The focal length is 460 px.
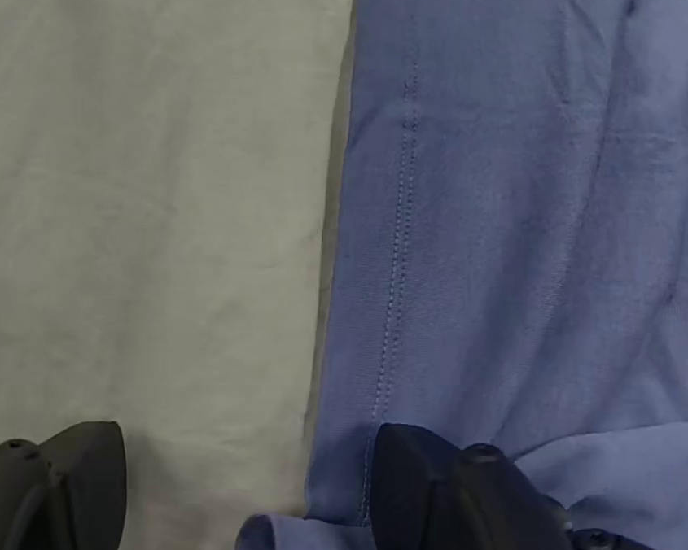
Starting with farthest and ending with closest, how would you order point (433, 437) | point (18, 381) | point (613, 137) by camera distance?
point (613, 137)
point (433, 437)
point (18, 381)

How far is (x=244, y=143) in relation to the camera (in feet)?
0.398

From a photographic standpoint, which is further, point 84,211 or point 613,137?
point 613,137

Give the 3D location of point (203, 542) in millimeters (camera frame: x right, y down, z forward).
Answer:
(-33, 70, 104)

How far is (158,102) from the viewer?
117mm

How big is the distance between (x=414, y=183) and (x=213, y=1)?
0.287 ft

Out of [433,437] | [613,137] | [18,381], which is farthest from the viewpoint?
[613,137]

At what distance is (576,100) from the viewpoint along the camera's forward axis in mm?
153

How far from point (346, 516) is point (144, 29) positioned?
0.538ft

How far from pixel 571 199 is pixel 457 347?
0.209 feet

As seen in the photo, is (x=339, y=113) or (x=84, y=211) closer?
(x=84, y=211)

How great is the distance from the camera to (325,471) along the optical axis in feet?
0.398

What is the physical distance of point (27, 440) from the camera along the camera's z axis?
0.307 feet

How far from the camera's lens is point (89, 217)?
4.23 inches

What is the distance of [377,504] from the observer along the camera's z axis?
127 millimetres

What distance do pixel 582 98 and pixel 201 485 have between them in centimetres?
17.8

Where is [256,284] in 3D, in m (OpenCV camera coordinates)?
(-0.022, 0.002, 0.115)

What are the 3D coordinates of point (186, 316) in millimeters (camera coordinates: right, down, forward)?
(-38, 11, 110)

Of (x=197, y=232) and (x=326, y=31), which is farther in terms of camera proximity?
(x=326, y=31)

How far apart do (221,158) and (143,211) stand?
25 mm

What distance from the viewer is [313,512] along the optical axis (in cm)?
12.6

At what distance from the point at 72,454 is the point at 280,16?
141mm

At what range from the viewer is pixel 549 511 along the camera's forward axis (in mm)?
84
